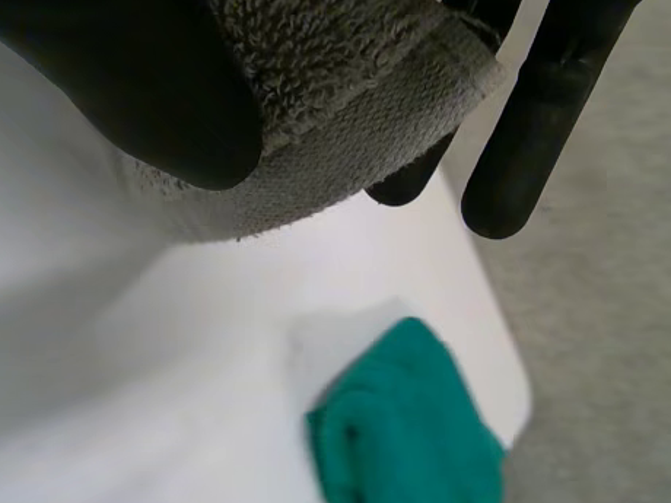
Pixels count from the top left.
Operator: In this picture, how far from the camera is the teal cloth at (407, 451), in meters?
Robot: About 0.426 m from the camera.
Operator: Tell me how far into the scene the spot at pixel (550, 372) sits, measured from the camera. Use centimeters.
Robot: Somewhere near 76.3 cm.
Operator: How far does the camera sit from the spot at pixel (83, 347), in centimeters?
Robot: Approximately 33.3 cm.
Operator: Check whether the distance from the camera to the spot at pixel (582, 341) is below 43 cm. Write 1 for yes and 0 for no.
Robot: 0
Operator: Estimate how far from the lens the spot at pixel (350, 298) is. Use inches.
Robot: 21.0 in from the camera.
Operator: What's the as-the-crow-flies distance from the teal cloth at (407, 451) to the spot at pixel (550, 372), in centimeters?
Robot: Estimated: 40.7 cm.
